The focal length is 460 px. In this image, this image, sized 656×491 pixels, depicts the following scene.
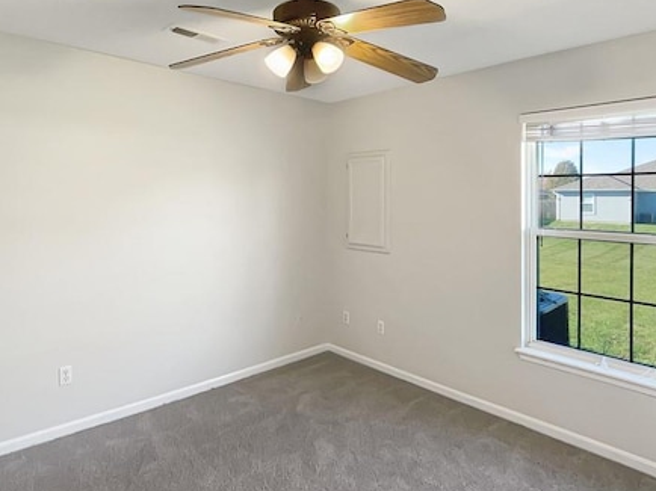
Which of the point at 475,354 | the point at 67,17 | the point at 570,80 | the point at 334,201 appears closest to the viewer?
the point at 67,17

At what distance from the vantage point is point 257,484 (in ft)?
8.02

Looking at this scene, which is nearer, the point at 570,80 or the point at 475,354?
the point at 570,80

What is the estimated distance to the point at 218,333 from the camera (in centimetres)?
367

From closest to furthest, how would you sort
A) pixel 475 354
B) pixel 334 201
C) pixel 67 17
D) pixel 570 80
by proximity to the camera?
pixel 67 17 < pixel 570 80 < pixel 475 354 < pixel 334 201

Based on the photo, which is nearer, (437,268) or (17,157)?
(17,157)

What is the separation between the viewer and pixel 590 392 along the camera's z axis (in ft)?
9.50

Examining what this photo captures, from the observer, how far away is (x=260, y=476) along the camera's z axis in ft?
8.24

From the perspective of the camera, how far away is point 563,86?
293 cm

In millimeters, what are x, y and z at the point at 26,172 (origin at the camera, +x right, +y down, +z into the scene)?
(-1788, -429, 2631)

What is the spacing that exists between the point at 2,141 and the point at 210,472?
221 cm

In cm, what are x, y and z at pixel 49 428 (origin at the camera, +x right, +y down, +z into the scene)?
(-175, 114, 279)

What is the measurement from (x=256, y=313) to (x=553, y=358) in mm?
2244

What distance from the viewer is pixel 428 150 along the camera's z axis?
11.9ft

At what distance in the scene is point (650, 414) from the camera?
8.76 ft

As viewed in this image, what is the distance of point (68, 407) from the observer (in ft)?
9.45

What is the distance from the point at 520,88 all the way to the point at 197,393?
125 inches

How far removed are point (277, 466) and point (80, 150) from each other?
2265mm

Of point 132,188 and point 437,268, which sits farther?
point 437,268

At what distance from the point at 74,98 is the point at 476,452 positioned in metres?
3.28

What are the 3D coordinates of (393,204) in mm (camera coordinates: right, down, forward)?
(538, -341, 3911)

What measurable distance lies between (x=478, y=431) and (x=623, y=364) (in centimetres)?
95

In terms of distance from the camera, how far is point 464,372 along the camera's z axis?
3519mm
